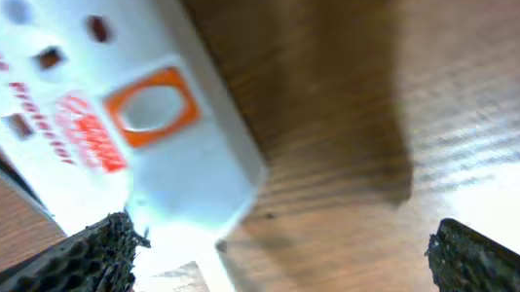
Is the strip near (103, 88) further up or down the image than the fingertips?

Up

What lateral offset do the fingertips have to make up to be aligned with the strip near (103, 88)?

Left 4.7 cm

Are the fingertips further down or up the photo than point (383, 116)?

Down

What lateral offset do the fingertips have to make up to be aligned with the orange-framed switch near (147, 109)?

Left 3.6 cm

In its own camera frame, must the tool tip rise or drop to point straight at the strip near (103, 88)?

Up

